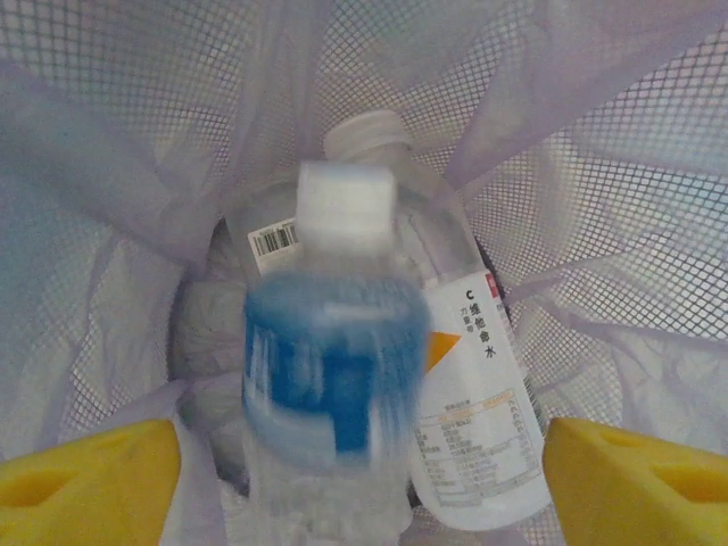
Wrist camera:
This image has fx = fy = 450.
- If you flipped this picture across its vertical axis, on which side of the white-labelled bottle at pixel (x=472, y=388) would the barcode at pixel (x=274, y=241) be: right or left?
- Right
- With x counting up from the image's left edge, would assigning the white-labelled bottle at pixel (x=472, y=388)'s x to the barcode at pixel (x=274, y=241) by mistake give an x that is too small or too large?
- Too large
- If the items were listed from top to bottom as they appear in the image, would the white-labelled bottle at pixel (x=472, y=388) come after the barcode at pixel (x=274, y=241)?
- Yes
